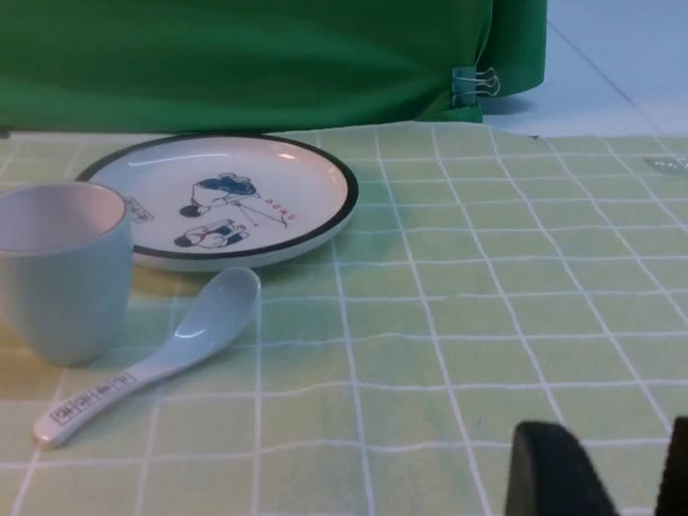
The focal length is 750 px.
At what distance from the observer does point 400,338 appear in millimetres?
398

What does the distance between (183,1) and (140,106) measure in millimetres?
93

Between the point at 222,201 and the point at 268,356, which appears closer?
the point at 268,356

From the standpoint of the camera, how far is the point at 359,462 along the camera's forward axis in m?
0.326

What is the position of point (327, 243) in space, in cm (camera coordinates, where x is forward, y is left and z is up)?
(48.0, 1.1, 0.9)

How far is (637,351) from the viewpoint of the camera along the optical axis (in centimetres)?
38.8

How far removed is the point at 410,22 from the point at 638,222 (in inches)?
9.60

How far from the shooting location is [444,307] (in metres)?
0.423

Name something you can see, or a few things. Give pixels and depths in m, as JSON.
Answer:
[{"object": "cup", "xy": [47, 269], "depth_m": 0.337}, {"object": "white table", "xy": [670, 65], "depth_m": 0.744}]

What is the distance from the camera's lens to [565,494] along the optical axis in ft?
0.284

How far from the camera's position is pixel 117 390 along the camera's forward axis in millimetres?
352

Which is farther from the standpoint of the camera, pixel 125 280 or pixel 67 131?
pixel 67 131

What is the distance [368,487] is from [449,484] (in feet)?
0.113

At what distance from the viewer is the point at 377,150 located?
0.597 metres

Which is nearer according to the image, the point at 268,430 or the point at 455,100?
the point at 268,430

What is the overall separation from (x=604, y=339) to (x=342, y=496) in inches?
6.72

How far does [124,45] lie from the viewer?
602 millimetres

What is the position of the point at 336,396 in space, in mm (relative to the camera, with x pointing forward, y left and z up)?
(362, 4, -67)
